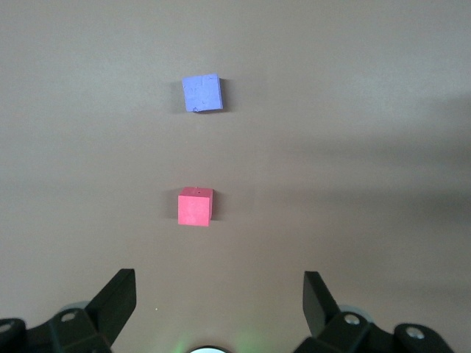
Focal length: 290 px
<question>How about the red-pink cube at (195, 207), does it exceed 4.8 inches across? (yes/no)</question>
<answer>no</answer>
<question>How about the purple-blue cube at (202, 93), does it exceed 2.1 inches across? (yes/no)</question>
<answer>yes</answer>
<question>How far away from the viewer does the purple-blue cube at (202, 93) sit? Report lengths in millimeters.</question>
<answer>around 496 millimeters</answer>
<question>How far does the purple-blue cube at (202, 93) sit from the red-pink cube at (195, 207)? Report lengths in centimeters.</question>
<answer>around 20.8 centimeters</answer>
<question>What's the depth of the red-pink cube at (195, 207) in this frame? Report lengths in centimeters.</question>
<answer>around 54.4 centimeters</answer>
